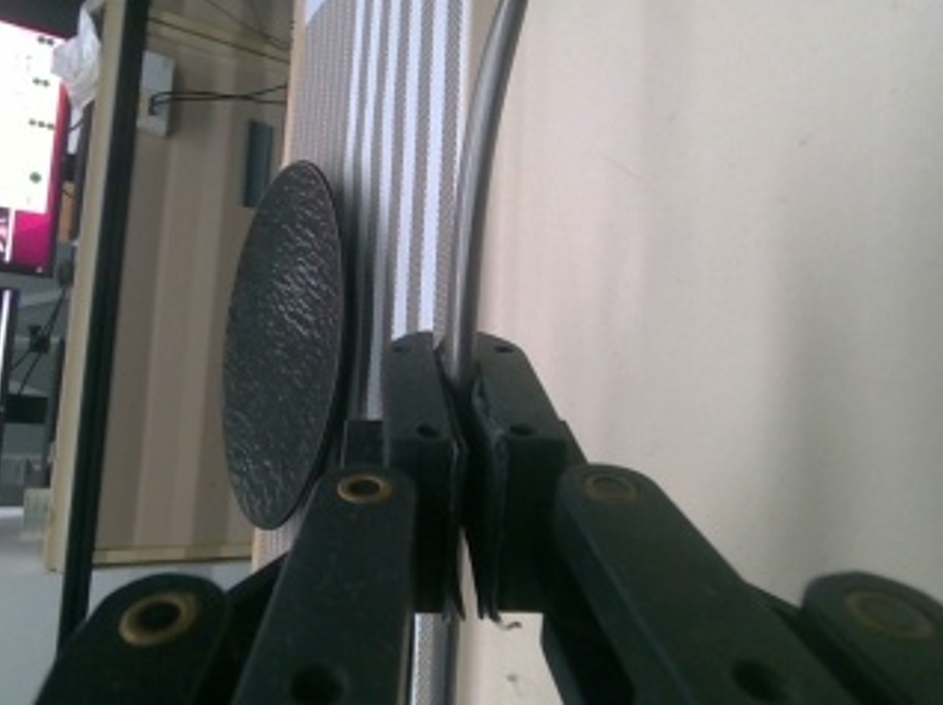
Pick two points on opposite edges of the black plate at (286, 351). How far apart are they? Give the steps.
Physical span: about 20.5 cm
Edge pixels: (283, 170), (283, 522)
Apparent span = 522 - 170 = 352 px
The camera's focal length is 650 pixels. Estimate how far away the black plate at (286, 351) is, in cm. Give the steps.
Depth = focal length * physical span / apparent span = 650 * 20.5 / 352 = 37.9 cm
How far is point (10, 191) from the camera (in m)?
1.565
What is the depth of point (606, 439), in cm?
16.8
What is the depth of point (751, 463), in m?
0.133
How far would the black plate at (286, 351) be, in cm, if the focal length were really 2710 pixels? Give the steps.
Depth = focal length * physical span / apparent span = 2710 * 20.5 / 352 = 157.8 cm
